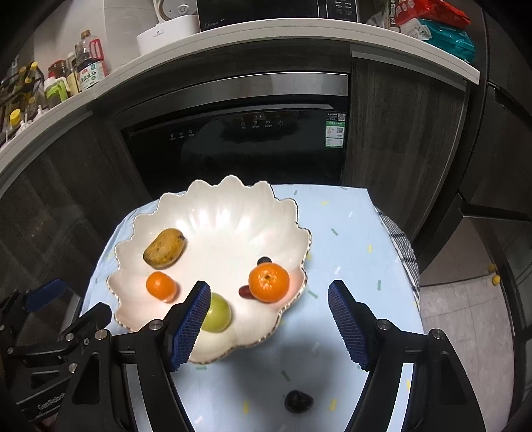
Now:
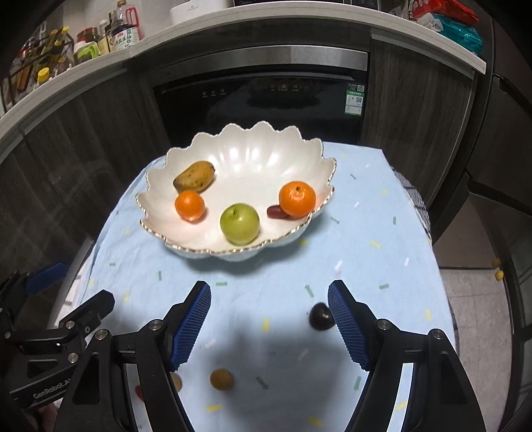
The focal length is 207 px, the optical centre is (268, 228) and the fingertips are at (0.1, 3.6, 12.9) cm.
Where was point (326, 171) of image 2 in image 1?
[300, 244]
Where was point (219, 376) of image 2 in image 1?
out of view
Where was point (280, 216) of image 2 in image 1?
[252, 297]
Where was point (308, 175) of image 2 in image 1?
[283, 244]
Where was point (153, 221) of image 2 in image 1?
[127, 308]
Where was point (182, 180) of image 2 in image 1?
[151, 255]
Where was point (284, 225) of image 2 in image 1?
[257, 308]
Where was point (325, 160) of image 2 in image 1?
[299, 229]
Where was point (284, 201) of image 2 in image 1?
[255, 289]
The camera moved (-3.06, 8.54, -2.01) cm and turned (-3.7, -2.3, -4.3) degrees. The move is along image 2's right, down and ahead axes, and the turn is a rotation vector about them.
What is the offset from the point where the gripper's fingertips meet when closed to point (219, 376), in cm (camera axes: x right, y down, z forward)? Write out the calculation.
Same point in image 1: out of view, so can't triangulate
Depth by eye: about 15.1 cm
Right of the camera: about -4.6 cm
Down from the camera: about 13.8 cm
Offset = (right, down, depth) - fingertips = (-4.6, 13.8, 15.1) - (0.1, 3.6, 12.9) = (-4.7, 10.2, 2.2) cm
Between the fingers? no
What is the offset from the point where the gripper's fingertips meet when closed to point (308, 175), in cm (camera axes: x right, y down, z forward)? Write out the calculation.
Same point in image 1: (283, 244)
Lens distortion: small
Without the rotation = (283, 244) rotated by (3.7, 2.3, 4.3) degrees = (291, 232)
Parallax in y = 232 - 175 = 57 px
Pixels from centre = 232 - 228 = 4 px
Depth = (focal length * move down - pixels from centre * move ahead) / parallax = (207 * 8.54 - 4 * (-2.01)) / 57 = (1767.78 - (-8.04)) / 57 = 1775.82 / 57 = 31.2 cm
Right of the camera: about 6.3 cm
Down from the camera: about -8.2 cm
Offset = (right, down, depth) - fingertips = (6.3, -8.2, 31.2) - (0.1, 3.6, 12.9) = (6.2, -11.8, 18.3) cm
Between the fingers? no
